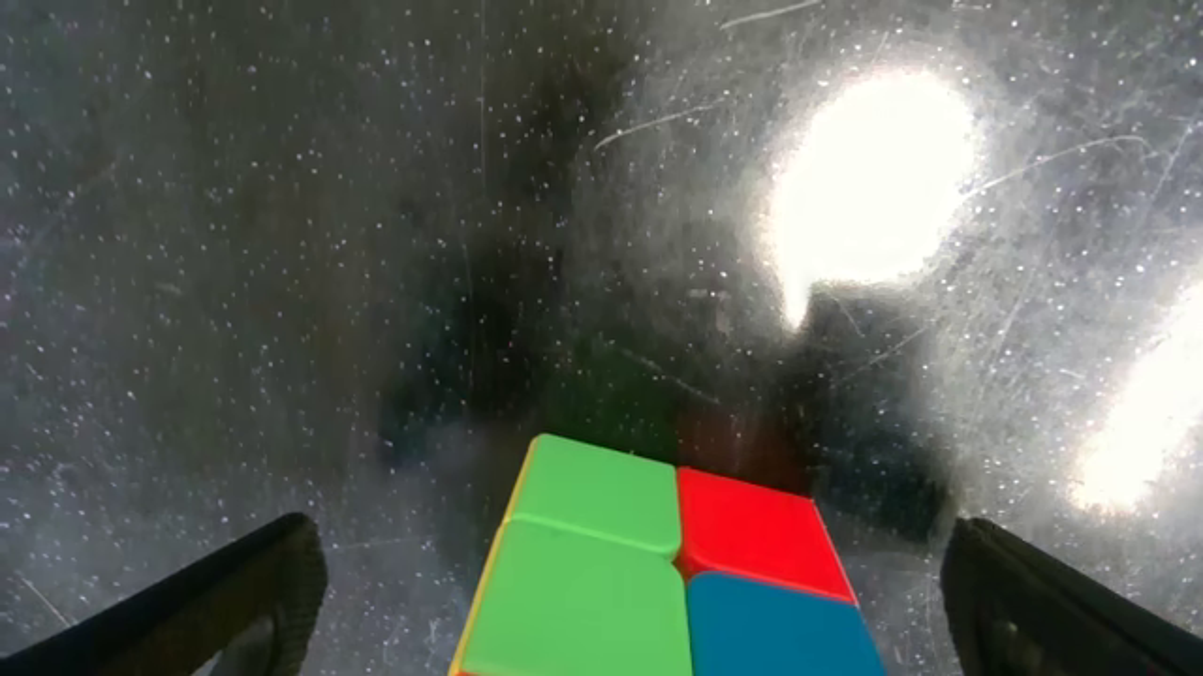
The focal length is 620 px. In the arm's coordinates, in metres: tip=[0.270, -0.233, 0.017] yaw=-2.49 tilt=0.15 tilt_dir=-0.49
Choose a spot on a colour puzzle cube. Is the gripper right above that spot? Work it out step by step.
Colour puzzle cube: pixel (666, 571)
Spot straight below the gripper: (606, 483)
Error right in the image: about 0.010 m
Error up in the image: about 0.006 m, ignoring height (the point only appears below the landing spot because of the viewpoint)
Image right, in the arm's axes = (cos(yaw), sin(yaw)) = (cos(-2.49), sin(-2.49)) = (-0.795, -0.606)
Image up, in the arm's axes = (-sin(yaw), cos(yaw)) = (0.606, -0.795)
Move = error right * image right + error up * image up = 0.010 * (-0.795, -0.606) + 0.006 * (0.606, -0.795) = (-0.004, -0.011) m
New position = tip + move = (0.270, -0.233) + (-0.004, -0.011) = (0.266, -0.244) m
Length of the move = sqrt((-0.004)^2 + (-0.011)^2) = 0.012 m
Lined up (within 0.02 m)? 0.012 < 0.02, so yes
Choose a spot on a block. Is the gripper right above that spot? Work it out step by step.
Block: pixel (765, 629)
Spot straight below the gripper: (606, 483)
Error right in the image: about 0.022 m
Error up in the image: about 0.003 m
Image right, in the arm's axes = (cos(yaw), sin(yaw)) = (cos(-2.49), sin(-2.49)) = (-0.795, -0.606)
Image up, in the arm's axes = (-sin(yaw), cos(yaw)) = (0.606, -0.795)
Move = error right * image right + error up * image up = 0.022 * (-0.795, -0.606) + 0.003 * (0.606, -0.795) = (-0.016, -0.016) m
New position = tip + move = (0.270, -0.233) + (-0.016, -0.016) = (0.254, -0.249) m
Length of the move = sqrt((-0.016)^2 + (-0.016)^2) = 0.023 m
Lined up (within 0.02 m)? 0.023 >= 0.02, so no
